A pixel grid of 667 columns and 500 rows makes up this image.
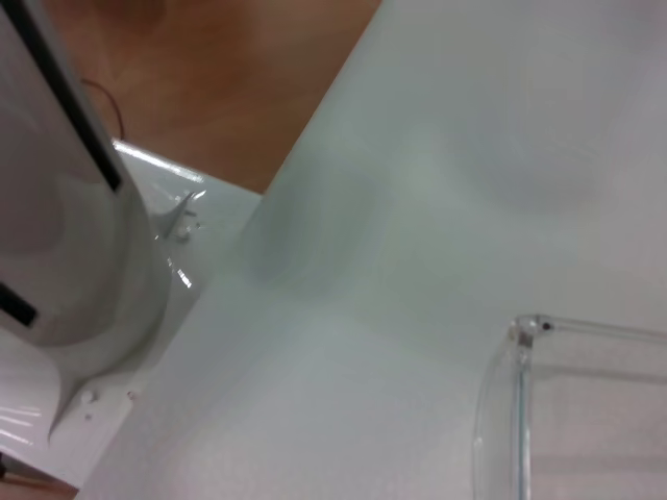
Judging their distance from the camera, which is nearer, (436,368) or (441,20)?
(436,368)

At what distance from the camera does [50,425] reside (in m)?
0.655

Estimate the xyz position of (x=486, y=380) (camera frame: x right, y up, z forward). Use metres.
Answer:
(0.055, -0.049, 0.239)

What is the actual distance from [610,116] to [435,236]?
0.340 ft

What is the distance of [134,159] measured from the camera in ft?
2.606

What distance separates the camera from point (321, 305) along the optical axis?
0.806 feet

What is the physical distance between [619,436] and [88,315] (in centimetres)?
50.6

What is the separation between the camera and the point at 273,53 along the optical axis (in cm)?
116.2

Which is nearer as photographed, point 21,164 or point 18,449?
point 21,164

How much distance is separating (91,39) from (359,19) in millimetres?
491

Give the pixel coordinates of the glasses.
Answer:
[521, 330]

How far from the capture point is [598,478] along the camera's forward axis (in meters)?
0.230

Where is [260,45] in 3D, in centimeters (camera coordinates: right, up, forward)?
(-14.9, 38.2, 116.7)

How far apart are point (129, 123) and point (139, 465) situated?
967 mm

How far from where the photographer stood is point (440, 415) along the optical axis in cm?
23.4

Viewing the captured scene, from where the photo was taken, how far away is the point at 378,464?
22.6 cm

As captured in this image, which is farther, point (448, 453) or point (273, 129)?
point (273, 129)

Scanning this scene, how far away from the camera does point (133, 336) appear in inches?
26.70
